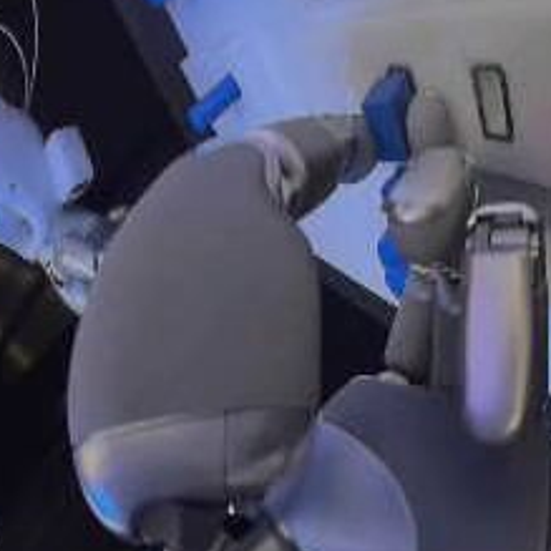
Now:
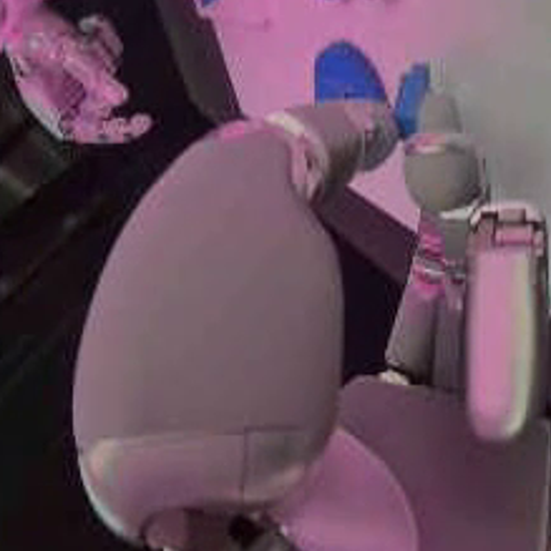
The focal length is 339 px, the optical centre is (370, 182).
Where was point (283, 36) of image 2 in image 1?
[337, 204]
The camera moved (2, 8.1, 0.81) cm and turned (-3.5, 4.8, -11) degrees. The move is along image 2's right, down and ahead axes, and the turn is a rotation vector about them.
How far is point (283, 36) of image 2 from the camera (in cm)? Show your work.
In image 1: (337, 204)
Lens distortion: too large to triangulate
Depth by eye: about 24.8 cm
